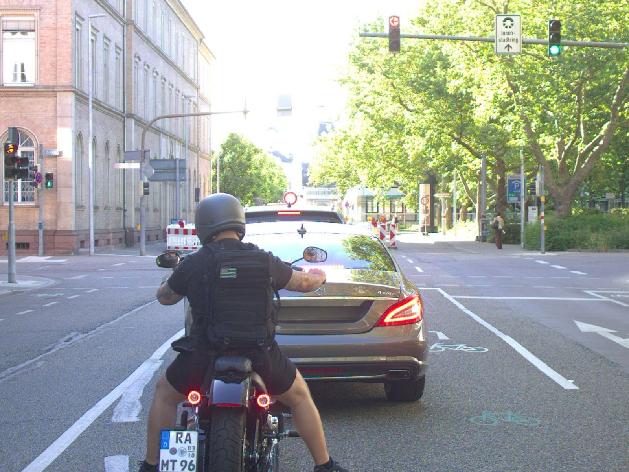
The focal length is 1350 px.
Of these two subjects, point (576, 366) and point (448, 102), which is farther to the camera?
point (448, 102)

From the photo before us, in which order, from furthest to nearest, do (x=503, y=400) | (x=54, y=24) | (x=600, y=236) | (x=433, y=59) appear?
(x=433, y=59)
(x=600, y=236)
(x=54, y=24)
(x=503, y=400)

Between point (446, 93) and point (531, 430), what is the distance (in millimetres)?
61872

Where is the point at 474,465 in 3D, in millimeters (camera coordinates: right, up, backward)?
(969, -1383, -8145)

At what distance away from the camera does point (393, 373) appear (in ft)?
32.0

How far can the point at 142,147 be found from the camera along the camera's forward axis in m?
60.8

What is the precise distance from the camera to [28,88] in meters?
48.4

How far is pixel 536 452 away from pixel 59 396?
468cm

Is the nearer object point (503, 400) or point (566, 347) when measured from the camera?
point (503, 400)

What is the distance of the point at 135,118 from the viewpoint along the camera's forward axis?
2367 inches

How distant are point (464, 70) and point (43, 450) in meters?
52.7

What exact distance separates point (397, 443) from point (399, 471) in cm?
93

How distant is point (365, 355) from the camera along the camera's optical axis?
9.61m

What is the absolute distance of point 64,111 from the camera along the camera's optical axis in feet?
159

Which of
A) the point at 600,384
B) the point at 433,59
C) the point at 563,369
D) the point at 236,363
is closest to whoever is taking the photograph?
the point at 236,363

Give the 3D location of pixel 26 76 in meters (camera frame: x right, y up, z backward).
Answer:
(-10.47, 5.77, -49.13)

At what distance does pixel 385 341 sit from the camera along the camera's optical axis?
9.68 m

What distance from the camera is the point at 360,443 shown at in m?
8.99

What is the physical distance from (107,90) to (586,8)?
1903cm

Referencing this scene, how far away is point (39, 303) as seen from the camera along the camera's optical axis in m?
23.8

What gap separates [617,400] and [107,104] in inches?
1734

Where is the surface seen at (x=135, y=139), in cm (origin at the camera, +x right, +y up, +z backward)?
(-802, 428, -6049)
